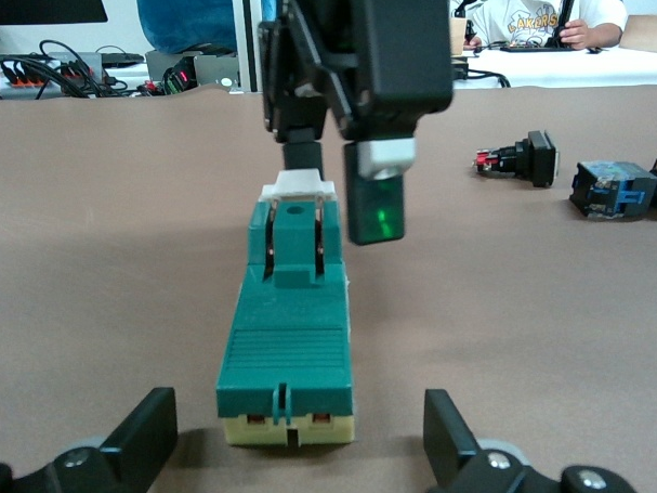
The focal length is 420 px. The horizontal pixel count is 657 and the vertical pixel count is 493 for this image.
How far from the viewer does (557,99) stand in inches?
24.82

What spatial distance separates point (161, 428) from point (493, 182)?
309 millimetres

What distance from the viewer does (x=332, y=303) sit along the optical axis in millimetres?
163

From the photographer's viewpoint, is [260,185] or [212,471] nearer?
[212,471]

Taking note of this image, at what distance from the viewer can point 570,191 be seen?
33.2cm

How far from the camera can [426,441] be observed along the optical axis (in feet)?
0.47

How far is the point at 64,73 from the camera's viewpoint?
2.364 feet

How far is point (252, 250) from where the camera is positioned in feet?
0.60

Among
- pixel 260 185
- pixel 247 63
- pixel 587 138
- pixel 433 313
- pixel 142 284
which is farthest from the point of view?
pixel 247 63

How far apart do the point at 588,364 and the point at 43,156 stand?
485mm

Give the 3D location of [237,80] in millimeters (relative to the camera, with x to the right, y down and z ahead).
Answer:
(-166, -303, 771)

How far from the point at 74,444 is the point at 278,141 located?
0.18 m

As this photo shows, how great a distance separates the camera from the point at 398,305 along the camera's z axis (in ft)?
0.69

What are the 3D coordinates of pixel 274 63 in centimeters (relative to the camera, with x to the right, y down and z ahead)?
(-2.8, -9.4, 21.6)

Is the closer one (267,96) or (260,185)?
(267,96)

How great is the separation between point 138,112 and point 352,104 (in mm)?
529

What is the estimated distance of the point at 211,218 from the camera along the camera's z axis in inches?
11.71

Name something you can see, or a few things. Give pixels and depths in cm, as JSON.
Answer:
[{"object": "load switch", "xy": [288, 335], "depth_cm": 14.8}]
